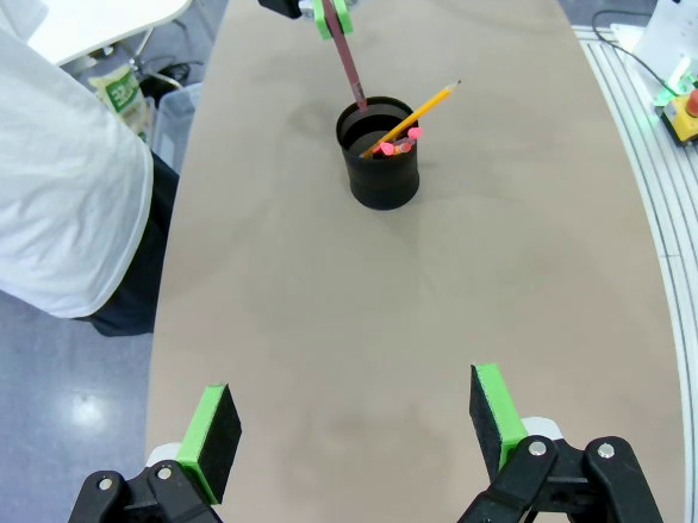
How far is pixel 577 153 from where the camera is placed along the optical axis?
0.483 m

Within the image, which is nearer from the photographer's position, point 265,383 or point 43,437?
point 265,383

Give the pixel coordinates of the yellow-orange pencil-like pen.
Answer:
(425, 106)

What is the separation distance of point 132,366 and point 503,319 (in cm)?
151.4

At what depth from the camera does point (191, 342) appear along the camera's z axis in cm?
47.1

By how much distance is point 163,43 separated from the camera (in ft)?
7.122

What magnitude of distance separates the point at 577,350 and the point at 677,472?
0.191 meters

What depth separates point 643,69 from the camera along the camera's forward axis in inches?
26.40

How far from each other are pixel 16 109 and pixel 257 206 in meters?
0.361

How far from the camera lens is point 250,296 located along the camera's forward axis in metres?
0.481

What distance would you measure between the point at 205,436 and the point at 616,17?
257.1 cm

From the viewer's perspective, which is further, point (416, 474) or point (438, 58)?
point (438, 58)

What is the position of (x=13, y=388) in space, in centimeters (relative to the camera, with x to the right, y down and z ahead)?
(-161.8, 61.1, 157.3)

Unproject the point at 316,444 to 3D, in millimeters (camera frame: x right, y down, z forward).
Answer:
(-33, 185, 410)

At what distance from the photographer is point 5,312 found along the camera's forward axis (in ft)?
5.688

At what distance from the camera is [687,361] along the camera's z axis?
483 mm

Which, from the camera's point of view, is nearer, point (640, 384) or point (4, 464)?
point (640, 384)

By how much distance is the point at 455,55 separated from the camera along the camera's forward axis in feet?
1.869
